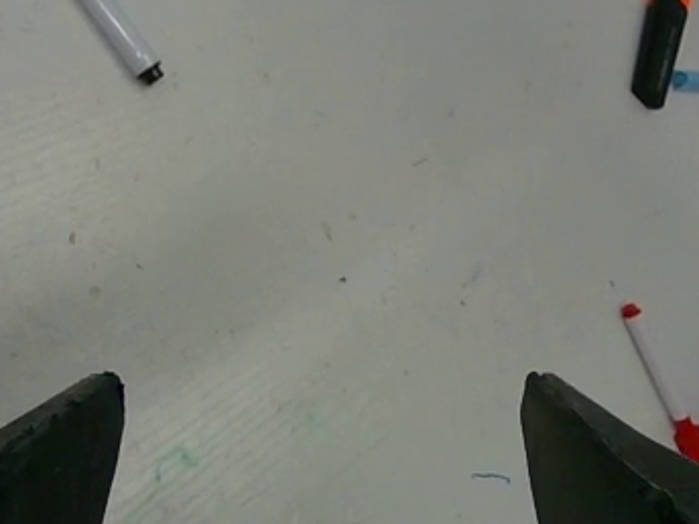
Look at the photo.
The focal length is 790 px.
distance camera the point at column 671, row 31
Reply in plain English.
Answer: Somewhere near 0.474m.
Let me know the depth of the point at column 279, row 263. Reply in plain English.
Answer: Somewhere near 0.305m.
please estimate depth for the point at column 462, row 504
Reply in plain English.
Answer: Somewhere near 0.340m.
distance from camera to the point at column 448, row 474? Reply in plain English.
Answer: The camera is 0.338m from the point at column 448, row 474.
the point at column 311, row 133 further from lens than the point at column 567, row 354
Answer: No.
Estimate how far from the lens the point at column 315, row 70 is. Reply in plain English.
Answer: 0.328m, roughly.
